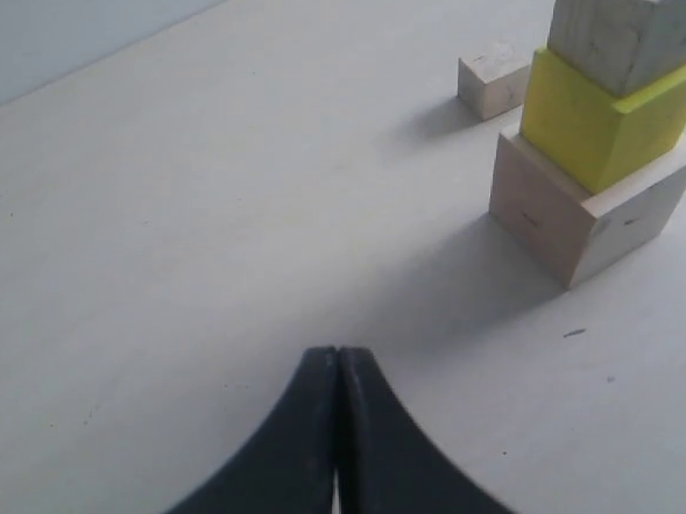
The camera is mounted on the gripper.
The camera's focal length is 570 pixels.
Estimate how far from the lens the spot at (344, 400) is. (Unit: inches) about 3.8 in
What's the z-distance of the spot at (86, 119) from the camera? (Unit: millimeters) about 524 mm
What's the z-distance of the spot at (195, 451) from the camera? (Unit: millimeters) about 348 mm
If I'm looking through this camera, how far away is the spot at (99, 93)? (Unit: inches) about 21.3 in
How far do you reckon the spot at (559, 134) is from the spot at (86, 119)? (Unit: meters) about 0.416 m
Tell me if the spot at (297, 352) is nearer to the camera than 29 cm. no
